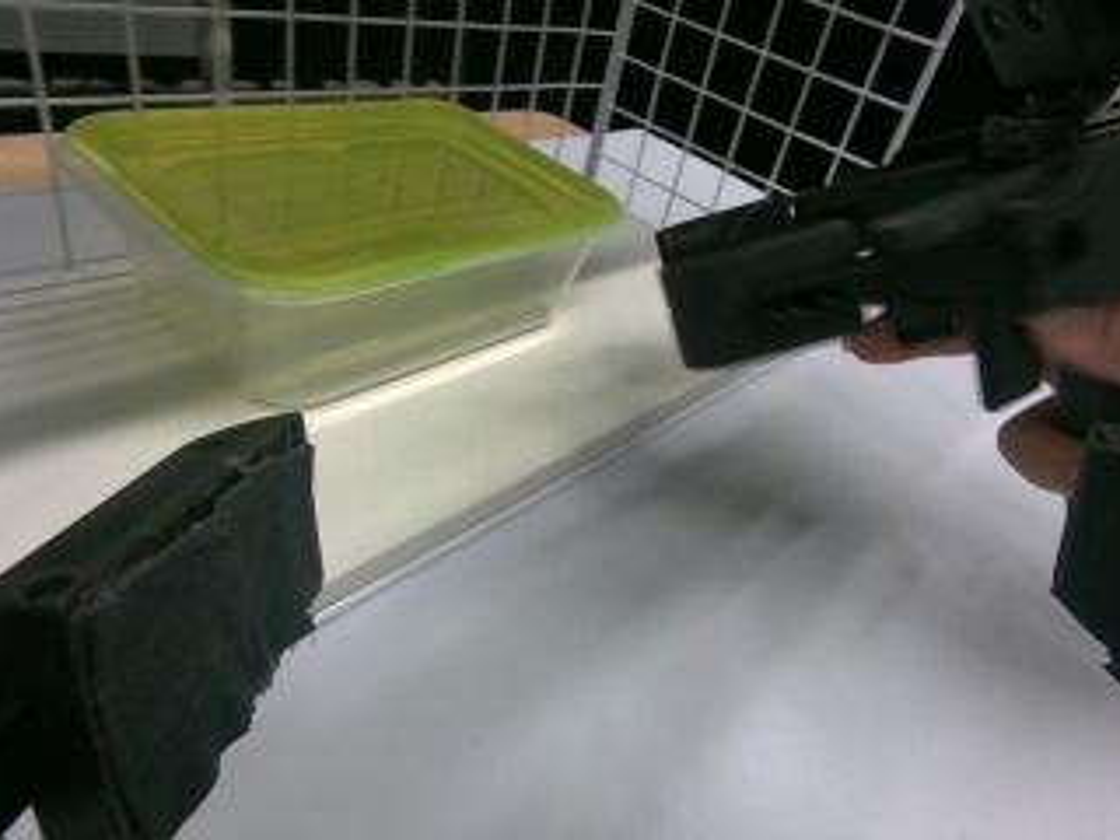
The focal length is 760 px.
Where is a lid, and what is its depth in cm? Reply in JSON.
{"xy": [330, 201], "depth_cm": 28.5}
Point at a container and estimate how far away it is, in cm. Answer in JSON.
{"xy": [400, 197], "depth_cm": 29.8}
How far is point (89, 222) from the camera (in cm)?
25.5
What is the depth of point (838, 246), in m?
0.152
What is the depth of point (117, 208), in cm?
19.6
